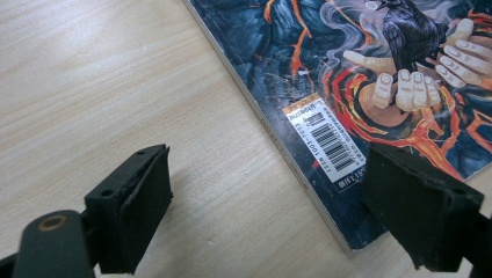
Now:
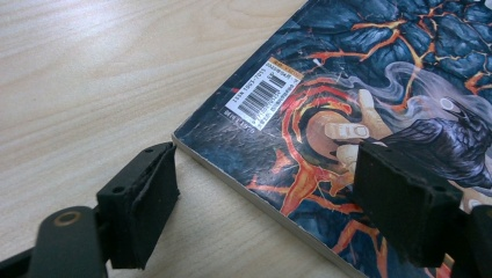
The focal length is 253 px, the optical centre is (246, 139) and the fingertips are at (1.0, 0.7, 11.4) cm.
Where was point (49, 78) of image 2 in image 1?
[21, 74]
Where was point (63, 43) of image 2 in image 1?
[33, 42]
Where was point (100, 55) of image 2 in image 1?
[68, 48]
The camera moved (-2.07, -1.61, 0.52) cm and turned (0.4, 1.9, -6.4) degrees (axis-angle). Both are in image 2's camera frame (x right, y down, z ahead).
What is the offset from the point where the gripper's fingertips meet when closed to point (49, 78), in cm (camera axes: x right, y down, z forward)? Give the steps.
Same point in image 1: (21, 74)
Lens distortion: small
With the camera's turn undone = (21, 74) rotated by (-0.4, -1.9, 6.4) degrees = (15, 48)
Parallax in x = 15 - 49 = -34 px
Pixels from centre = 15 - 246 = -231 px
Depth = (focal length × move right - pixels from centre × move ahead) / parallax = (253 × (-2.07) - (-231) × 0.52) / (-34) = (-523.71 - (-120.12)) / (-34) = -403.59 / (-34) = 11.9 cm
Right of the camera = (x - centre x) × depth / focal length = (49 - 246) × 11.9 / 253 = -9.3 cm
Down from the camera = (y - centre y) × depth / focal length = (78 - 139) × 11.9 / 253 = -2.9 cm
From the fingertips = (right, down, depth) - fingertips = (-9.3, -2.9, 11.9) - (1.0, 0.7, 11.4) = (-10.3, -3.6, 0.5) cm
Between the fingers? no
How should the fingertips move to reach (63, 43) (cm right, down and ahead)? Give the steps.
Same point in image 1: (33, 42)
Lens distortion: small
With the camera's turn undone = (33, 42) rotated by (-0.4, -1.9, 6.4) degrees = (31, 17)
Parallax in x = 31 - 63 = -32 px
Pixels from centre = 31 - 246 = -215 px
Depth = (focal length × move right - pixels from centre × move ahead) / parallax = (253 × (-2.07) - (-215) × 0.52) / (-32) = (-523.71 - (-111.8)) / (-32) = -411.91 / (-32) = 12.9 cm
Right of the camera ≈ -9.5 cm
Down from the camera ≈ -5.0 cm
From the fingertips = (right, down, depth) - fingertips = (-9.5, -5.0, 12.9) - (1.0, 0.7, 11.4) = (-10.5, -5.7, 1.5) cm
Between the fingers? no
